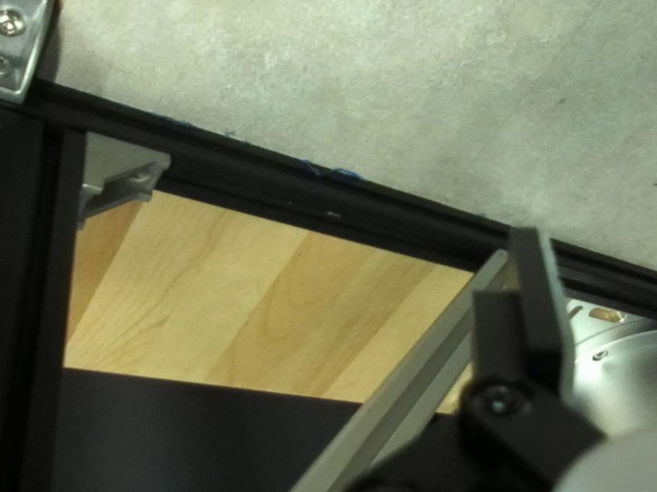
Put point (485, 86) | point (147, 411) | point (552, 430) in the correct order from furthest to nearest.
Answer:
point (147, 411) > point (485, 86) > point (552, 430)

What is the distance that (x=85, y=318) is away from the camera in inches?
14.61

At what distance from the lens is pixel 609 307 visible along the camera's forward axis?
15.80 inches

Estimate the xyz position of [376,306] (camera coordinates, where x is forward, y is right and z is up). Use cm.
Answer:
(40.4, 2.5, -3.2)

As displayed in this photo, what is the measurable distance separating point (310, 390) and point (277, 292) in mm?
91

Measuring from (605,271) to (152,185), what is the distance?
0.774 feet

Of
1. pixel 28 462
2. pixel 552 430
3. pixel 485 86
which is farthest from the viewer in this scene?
pixel 485 86

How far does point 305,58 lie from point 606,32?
0.389ft

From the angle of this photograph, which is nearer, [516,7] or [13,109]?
[13,109]

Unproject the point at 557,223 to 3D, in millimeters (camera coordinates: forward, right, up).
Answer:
(373, 113, 11)

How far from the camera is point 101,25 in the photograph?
26.2 centimetres

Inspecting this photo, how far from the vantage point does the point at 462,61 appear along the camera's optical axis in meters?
0.294

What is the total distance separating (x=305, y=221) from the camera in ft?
1.018

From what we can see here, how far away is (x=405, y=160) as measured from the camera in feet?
1.069

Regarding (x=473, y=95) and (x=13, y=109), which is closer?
(x=13, y=109)

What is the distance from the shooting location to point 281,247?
36.0 cm

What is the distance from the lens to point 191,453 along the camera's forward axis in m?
0.505

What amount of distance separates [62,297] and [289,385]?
23.4cm

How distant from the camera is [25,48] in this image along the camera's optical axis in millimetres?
253

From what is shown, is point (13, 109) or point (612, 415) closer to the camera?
point (13, 109)

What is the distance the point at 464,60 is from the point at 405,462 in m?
0.220

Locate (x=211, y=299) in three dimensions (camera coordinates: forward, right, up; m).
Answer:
(0.377, -0.053, -0.025)

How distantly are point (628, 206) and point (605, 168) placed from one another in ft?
0.113
